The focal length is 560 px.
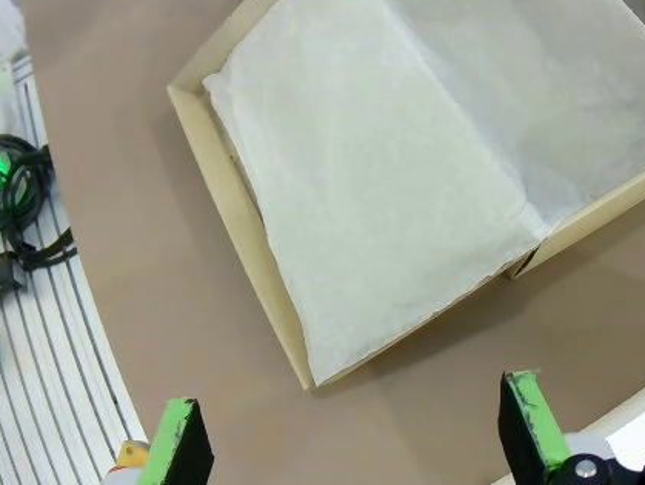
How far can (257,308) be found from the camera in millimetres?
511

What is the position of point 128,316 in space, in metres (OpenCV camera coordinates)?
(-0.196, 0.075, 0.541)

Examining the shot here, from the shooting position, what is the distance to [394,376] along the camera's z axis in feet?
1.496

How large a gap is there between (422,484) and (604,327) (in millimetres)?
195

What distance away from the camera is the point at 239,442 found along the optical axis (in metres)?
0.473

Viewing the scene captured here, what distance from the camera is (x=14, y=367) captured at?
61.8cm

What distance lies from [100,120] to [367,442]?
1.570ft

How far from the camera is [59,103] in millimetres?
670

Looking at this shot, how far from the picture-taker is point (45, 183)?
69.0 centimetres

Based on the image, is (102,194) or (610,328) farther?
(102,194)

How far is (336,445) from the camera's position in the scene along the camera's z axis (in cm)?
45.0

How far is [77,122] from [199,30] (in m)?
0.191

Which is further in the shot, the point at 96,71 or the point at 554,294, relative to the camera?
the point at 96,71

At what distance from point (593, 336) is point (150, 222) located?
1.440 ft

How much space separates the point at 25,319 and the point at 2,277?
2.37 inches

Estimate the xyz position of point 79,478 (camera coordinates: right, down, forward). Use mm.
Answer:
(-279, 270, 564)

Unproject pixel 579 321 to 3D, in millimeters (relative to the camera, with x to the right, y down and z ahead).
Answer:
(210, 66, 425)

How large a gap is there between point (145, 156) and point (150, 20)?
0.211 m

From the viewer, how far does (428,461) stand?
0.426 metres

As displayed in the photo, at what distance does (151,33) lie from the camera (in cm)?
66.8

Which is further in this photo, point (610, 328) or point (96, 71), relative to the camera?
point (96, 71)
